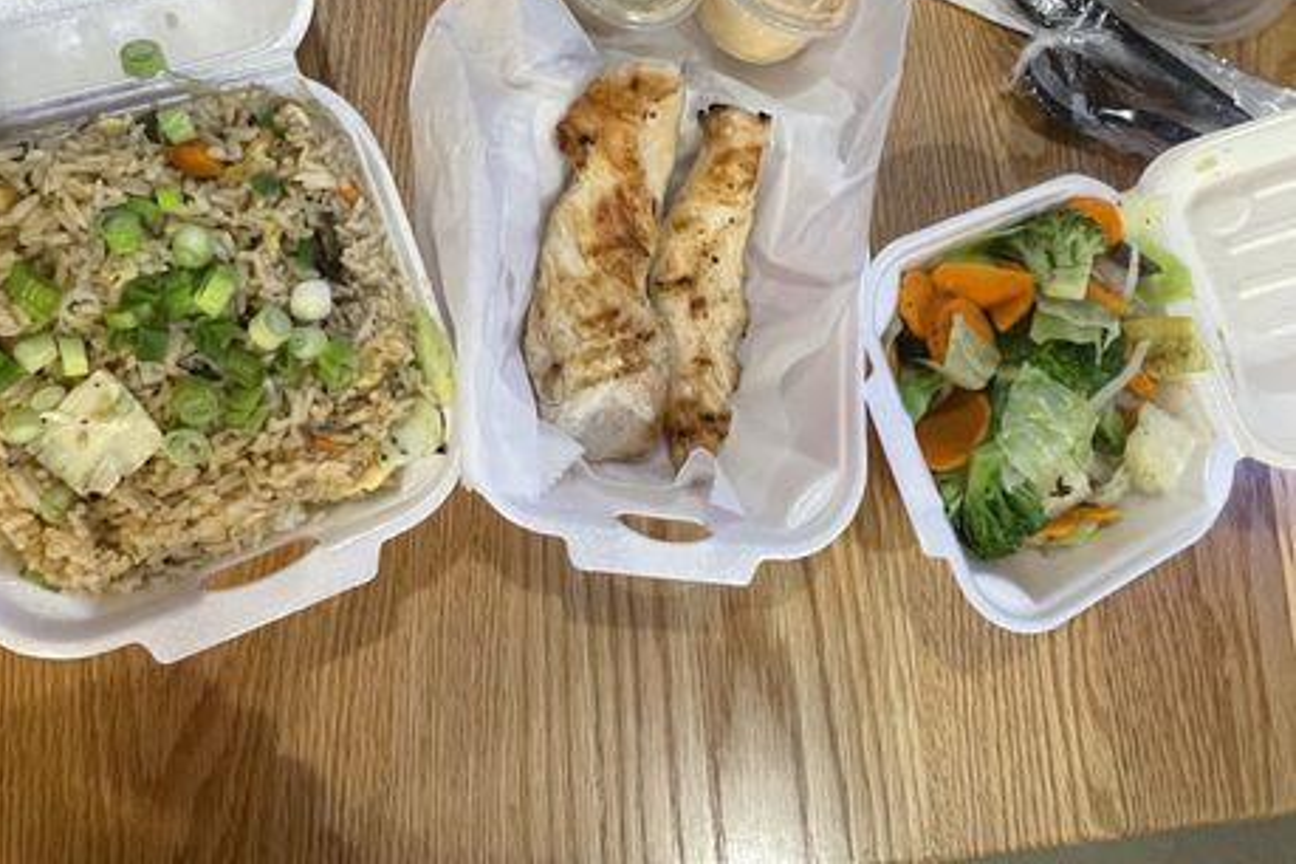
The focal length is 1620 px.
**From the viewpoint of this shot, is the grilled chicken strip at (605, 266) under 40 cm away?**
nope

**What's the depth to the fried rice?**
54.8 cm

**How far would I have to move to get from the grilled chicken strip at (605, 266) to the wrapped plastic utensil at (1096, 49) in a straight line?**
24.8 cm

**From the viewpoint of this shot, is the wrapped plastic utensil at (1096, 49) under 30 cm away?**
nope

**Can you measure the fried rice at (94, 275) to the surface at (571, 622)?**
21.5 cm

**Find the distance between the surface at (470, 139) and the surface at (854, 134).**
15.6 cm

**Report the depth value at the surface at (571, 622).**
60.4 cm

